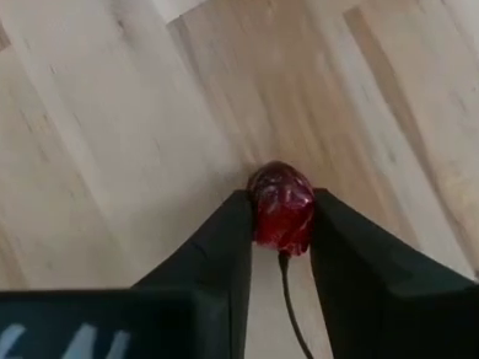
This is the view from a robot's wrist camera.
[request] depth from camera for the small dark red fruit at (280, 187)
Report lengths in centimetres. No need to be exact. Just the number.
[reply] 10
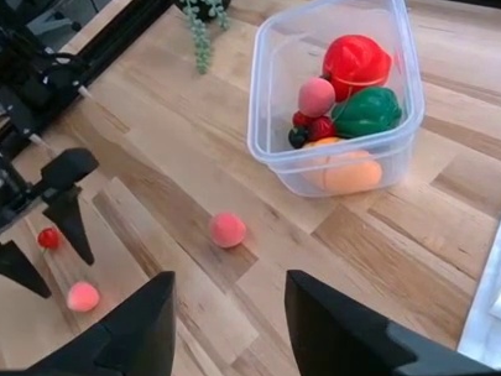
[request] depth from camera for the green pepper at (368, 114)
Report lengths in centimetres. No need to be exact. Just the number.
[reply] 32
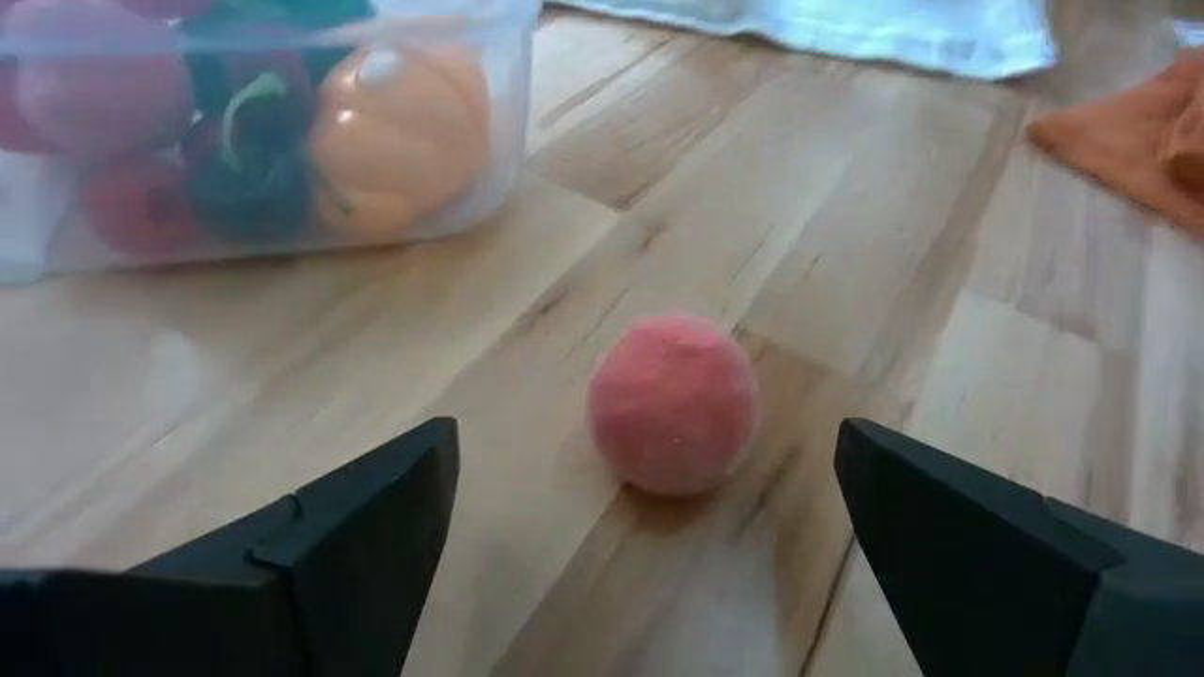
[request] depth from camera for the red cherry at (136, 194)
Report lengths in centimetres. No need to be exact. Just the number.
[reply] 13
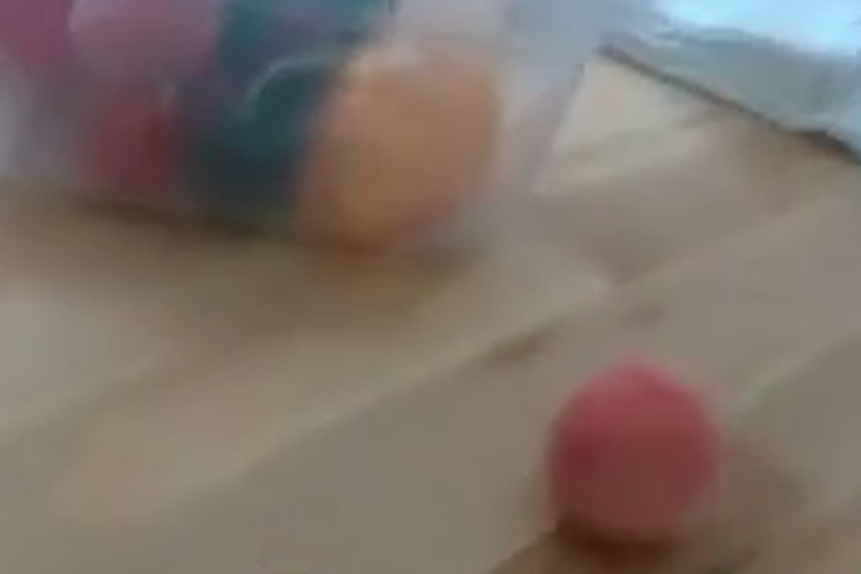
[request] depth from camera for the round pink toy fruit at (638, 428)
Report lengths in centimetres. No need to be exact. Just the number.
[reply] 20
